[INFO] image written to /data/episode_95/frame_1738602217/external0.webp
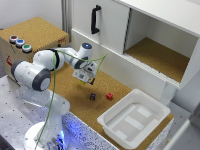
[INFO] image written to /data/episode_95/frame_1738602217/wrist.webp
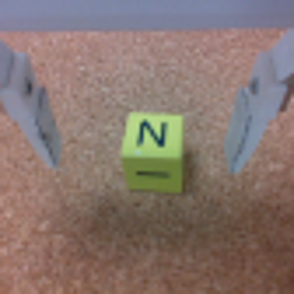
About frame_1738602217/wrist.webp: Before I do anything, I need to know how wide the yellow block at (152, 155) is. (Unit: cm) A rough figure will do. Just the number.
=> 3
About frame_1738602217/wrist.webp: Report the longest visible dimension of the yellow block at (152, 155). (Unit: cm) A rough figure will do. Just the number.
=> 5
